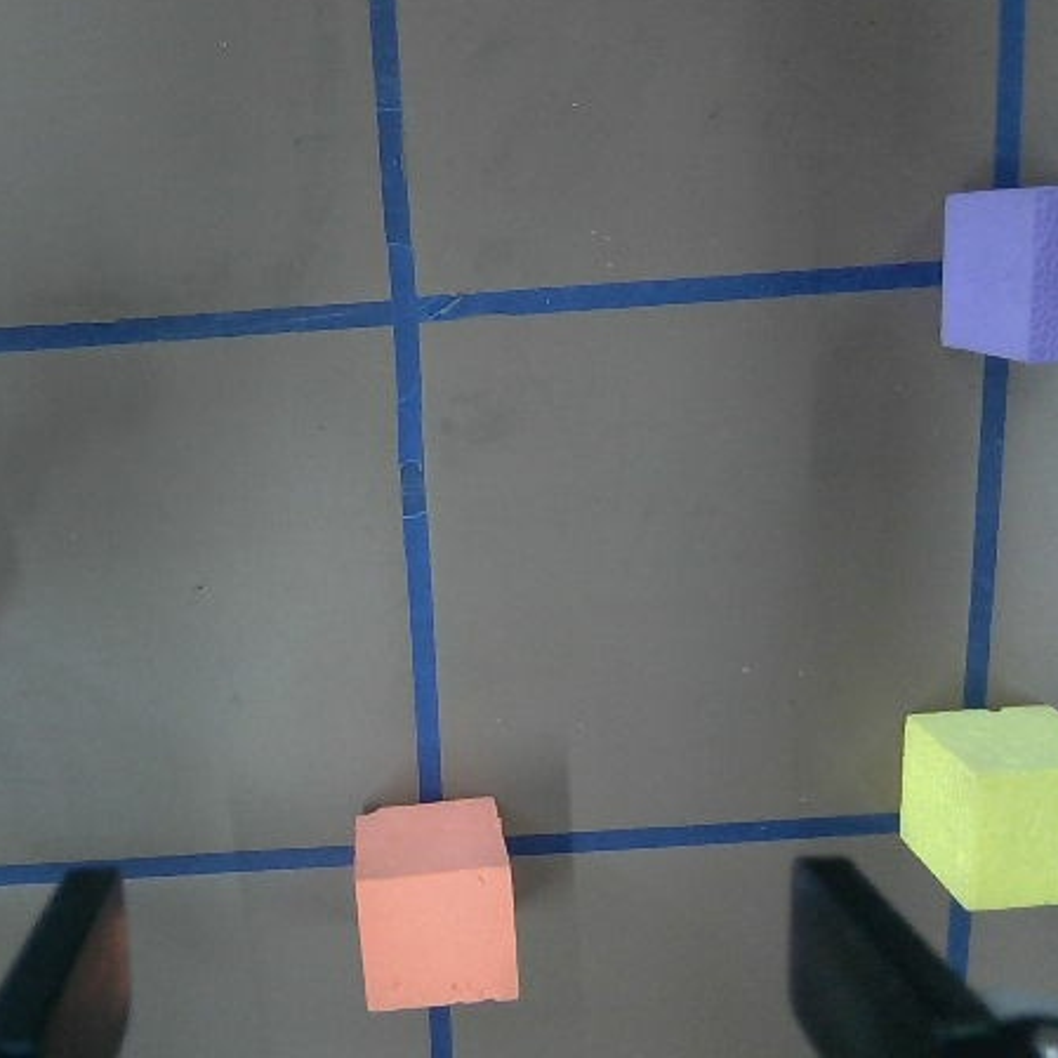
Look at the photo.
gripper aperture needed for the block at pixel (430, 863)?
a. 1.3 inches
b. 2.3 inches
b
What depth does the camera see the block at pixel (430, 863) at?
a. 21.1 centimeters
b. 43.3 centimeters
b
